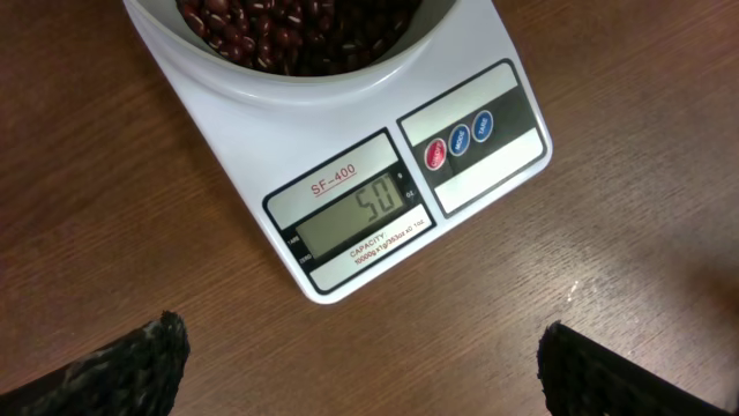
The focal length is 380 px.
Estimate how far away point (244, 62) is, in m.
0.180
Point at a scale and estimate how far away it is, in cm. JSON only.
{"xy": [367, 155], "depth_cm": 17.7}
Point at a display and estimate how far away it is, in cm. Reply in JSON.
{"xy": [373, 201], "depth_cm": 18.1}
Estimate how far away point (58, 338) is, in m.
0.174
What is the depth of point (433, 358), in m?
0.208
